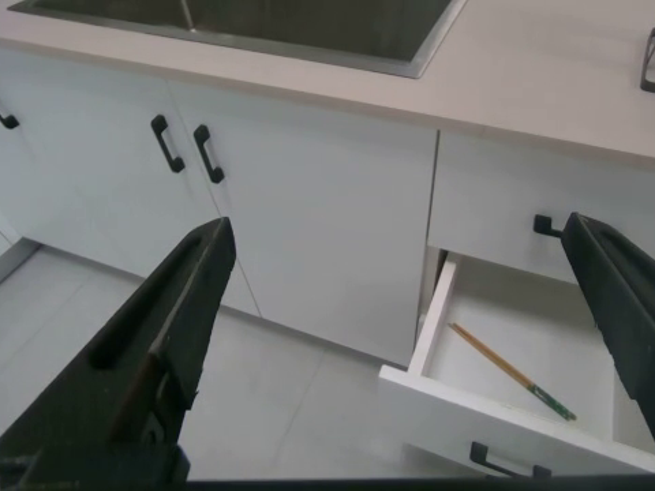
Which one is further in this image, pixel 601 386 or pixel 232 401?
pixel 232 401

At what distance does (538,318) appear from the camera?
75.9cm

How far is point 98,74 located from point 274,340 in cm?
71.2

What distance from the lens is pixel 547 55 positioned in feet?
1.873

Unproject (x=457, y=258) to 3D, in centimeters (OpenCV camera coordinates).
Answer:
(19.9, 1.9, 69.0)

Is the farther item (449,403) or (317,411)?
(317,411)

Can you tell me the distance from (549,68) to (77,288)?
127.7 centimetres

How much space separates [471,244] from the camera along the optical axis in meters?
0.627

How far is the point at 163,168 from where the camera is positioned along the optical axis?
31.17 inches

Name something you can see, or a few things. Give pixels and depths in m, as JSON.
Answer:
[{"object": "pulled-out drawer", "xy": [431, 334], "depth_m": 0.611}]

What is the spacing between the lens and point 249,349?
1.155 m

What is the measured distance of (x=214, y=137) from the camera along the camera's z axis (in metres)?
0.675

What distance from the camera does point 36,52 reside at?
0.680 metres

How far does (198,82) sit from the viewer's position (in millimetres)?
590

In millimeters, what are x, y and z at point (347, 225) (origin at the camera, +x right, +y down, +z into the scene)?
(29, -32, 706)

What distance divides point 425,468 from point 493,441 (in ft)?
1.502

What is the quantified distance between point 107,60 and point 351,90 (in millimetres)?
343

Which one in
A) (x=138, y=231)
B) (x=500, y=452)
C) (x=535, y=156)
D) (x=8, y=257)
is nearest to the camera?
(x=535, y=156)
